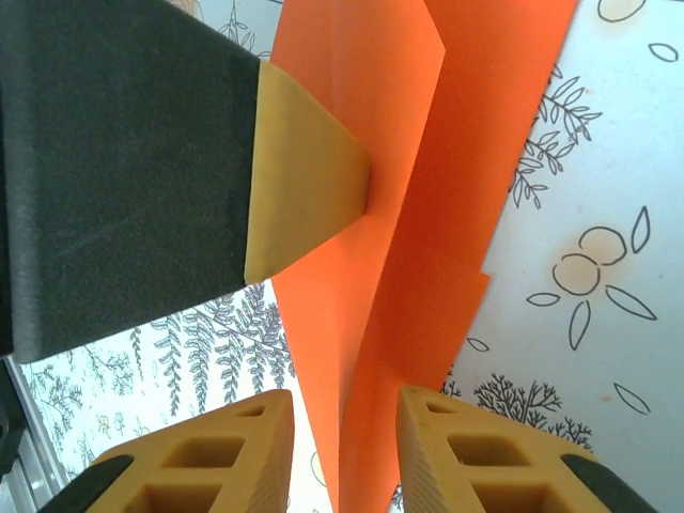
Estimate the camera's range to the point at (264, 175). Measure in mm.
66 millimetres.

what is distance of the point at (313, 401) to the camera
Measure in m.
0.135 metres.

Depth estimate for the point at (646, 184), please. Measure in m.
0.086 metres.

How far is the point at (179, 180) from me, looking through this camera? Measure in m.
0.061 metres.

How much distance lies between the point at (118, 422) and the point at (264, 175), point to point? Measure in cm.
20.6 centimetres.

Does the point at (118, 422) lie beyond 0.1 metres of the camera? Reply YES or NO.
YES.

